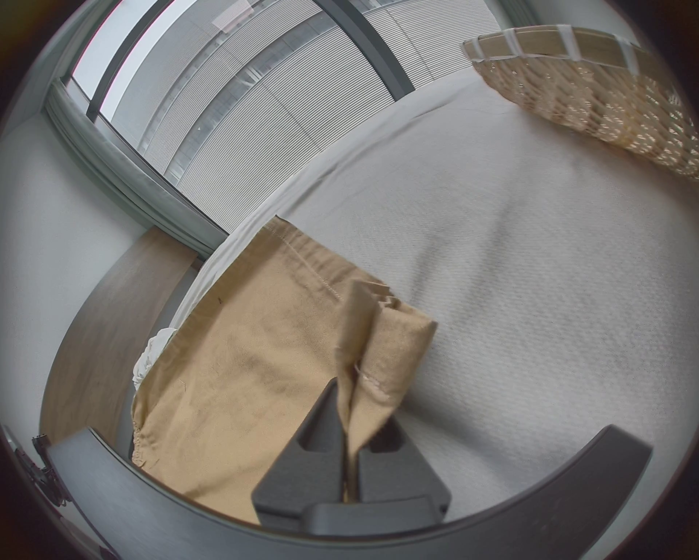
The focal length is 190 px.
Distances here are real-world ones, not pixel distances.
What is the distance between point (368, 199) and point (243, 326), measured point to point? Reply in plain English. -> About 0.161 m apart.
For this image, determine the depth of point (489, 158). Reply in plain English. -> Roughly 0.100 m from the viewpoint.
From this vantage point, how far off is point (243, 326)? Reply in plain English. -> 0.150 m.
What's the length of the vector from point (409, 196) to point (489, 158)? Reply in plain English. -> approx 0.067 m
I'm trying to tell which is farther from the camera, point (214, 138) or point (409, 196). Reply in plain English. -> Probably point (214, 138).
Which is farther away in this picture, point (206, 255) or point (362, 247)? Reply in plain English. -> It would be point (206, 255).
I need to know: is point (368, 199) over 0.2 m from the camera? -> no
